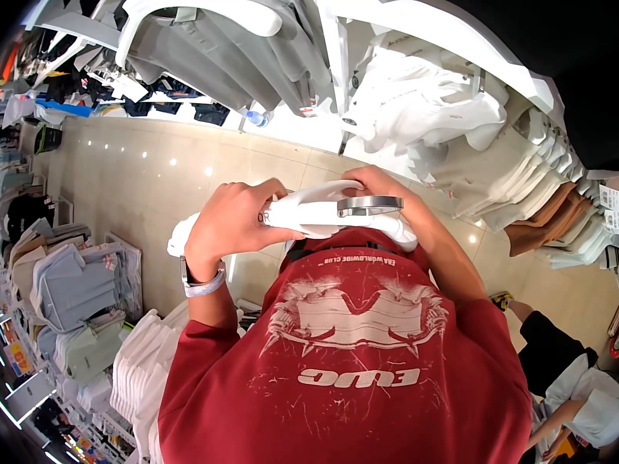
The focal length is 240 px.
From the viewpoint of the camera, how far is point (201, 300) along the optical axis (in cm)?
30.2

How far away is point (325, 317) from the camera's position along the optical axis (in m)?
0.262

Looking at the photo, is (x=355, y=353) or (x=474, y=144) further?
(x=474, y=144)

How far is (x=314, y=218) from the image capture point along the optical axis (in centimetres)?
24.9

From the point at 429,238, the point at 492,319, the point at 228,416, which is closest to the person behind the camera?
the point at 228,416

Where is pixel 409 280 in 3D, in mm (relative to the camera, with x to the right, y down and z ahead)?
(146, 71, 318)

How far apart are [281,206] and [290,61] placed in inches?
14.07

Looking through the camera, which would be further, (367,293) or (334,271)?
(334,271)

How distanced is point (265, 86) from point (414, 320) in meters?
0.761

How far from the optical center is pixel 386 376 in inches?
7.18

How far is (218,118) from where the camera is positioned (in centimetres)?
128.7

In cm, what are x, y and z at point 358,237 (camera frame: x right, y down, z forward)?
(8.6, 1.0, 41.5)

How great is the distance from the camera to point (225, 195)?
25.1 cm

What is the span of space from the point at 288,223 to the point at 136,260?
2084 millimetres

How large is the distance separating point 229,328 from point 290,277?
132 mm

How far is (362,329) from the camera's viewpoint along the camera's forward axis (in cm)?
23.5

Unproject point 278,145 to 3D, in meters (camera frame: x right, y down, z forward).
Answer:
(-0.193, -0.541, 1.403)

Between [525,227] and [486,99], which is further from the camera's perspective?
[525,227]

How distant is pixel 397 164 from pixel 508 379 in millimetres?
1200

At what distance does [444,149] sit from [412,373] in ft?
4.304

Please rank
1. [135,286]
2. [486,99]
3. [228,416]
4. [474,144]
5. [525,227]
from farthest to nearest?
1. [135,286]
2. [474,144]
3. [525,227]
4. [486,99]
5. [228,416]

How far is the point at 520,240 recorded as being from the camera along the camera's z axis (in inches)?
23.39

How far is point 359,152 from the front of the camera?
47.89 inches
